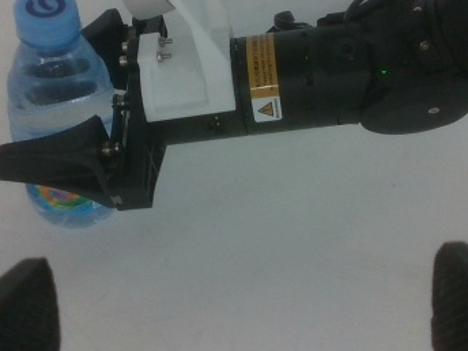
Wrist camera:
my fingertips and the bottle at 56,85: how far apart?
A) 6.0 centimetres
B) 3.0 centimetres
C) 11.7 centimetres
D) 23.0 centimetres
D)
